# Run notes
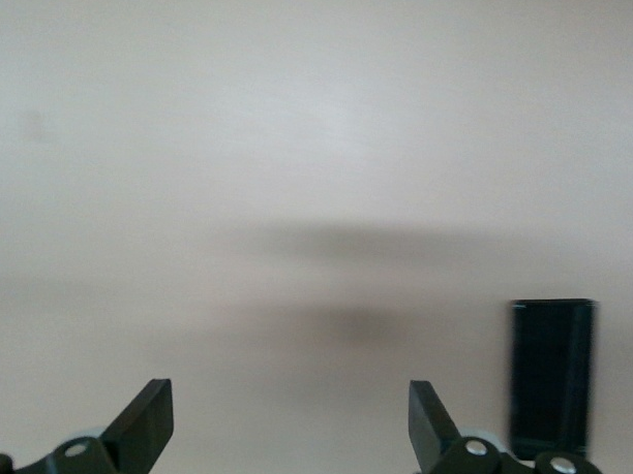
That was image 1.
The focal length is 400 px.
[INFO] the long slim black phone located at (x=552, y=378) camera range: 374mm
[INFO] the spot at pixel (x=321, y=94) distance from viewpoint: 346mm
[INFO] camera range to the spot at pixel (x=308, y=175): 358mm
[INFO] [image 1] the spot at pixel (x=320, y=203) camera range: 361mm
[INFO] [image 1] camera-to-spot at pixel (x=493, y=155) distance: 345mm
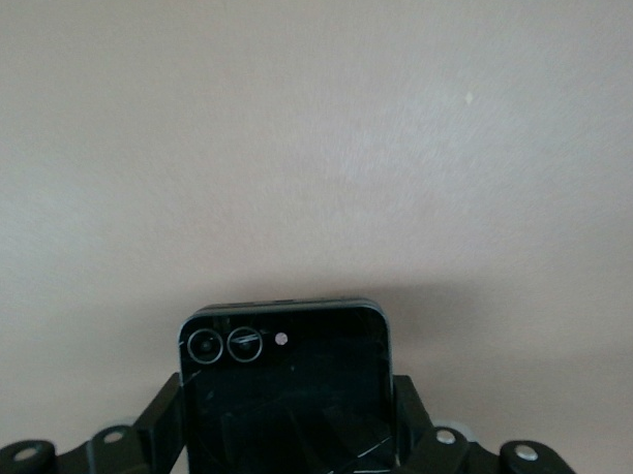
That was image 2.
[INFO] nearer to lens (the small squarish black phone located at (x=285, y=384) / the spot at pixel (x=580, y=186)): The small squarish black phone located at (x=285, y=384)
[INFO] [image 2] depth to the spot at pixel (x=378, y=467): 128mm
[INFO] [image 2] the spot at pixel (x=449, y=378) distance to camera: 180mm
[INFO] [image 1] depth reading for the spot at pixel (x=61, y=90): 359mm
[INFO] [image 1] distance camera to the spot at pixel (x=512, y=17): 326mm
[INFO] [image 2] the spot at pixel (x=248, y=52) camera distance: 187mm
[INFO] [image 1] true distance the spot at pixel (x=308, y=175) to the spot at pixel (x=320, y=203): 27mm
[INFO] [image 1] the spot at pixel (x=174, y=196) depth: 369mm
